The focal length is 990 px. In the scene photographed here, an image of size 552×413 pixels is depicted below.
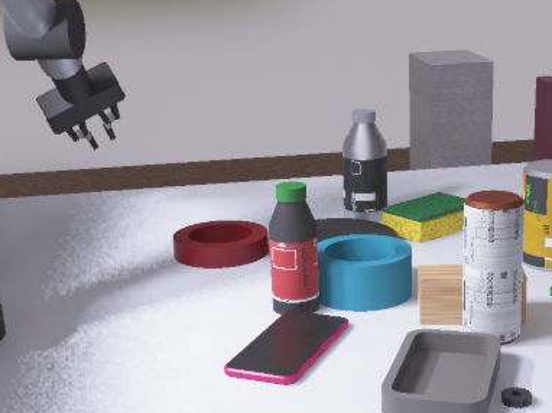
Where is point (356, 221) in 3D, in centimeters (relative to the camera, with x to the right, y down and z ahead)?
(10.0, 1.9, 123.9)

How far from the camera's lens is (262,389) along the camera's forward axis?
0.83 metres

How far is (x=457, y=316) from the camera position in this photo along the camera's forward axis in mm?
939

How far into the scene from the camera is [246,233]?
1205mm

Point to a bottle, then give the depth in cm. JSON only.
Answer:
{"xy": [364, 168], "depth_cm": 125.5}

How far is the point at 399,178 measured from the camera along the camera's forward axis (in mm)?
1491

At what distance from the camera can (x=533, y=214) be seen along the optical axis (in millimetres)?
1061

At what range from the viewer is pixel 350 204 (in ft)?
4.19

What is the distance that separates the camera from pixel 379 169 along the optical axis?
1261 millimetres

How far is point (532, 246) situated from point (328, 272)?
242 millimetres

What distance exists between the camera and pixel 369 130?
1255mm

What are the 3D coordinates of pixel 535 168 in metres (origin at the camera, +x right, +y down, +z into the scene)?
(0.279, -0.041, 1.066)
